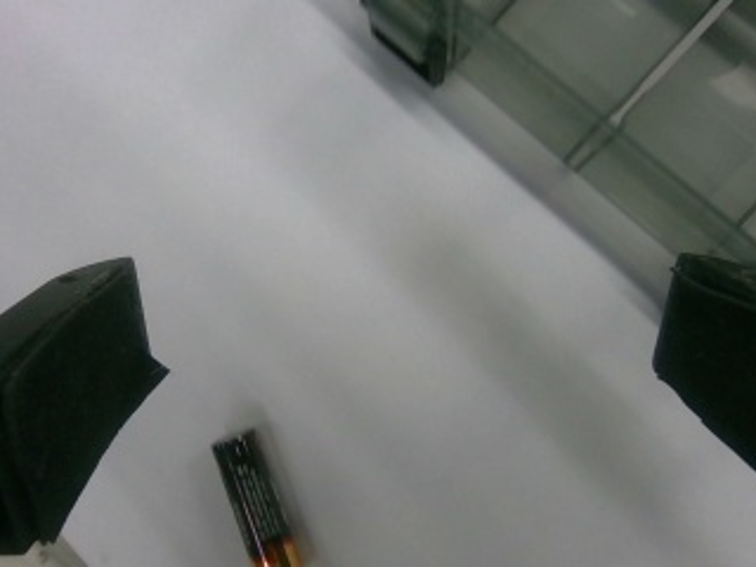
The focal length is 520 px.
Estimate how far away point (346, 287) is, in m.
0.164
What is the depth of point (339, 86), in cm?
16.5
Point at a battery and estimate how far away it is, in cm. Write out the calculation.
Location: (261, 499)
Opposite edges: (234, 513), (276, 497)
Apparent size = sqrt((276 - 234)**2 + (513 - 497)**2) = 45 px
Real size ~ 1.3 cm
Distance from the camera = focal length * real size / apparent size = 520 * 1.3 / 45 = 15.0 cm
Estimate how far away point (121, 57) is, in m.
0.175
